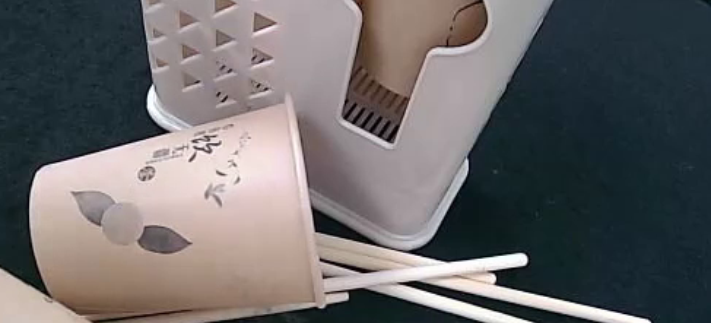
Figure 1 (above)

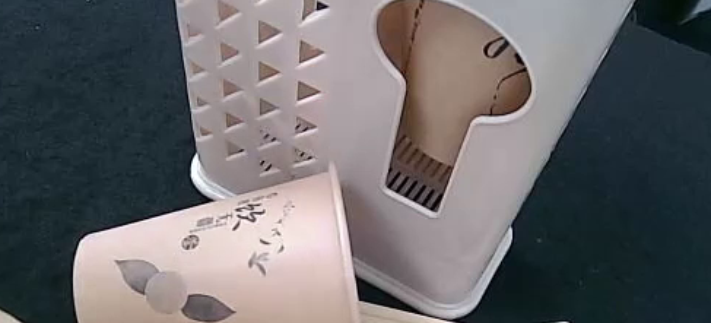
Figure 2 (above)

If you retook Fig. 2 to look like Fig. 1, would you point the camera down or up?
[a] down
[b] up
a
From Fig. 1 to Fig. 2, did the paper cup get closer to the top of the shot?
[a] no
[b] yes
a
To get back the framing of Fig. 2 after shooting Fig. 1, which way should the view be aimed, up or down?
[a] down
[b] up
b
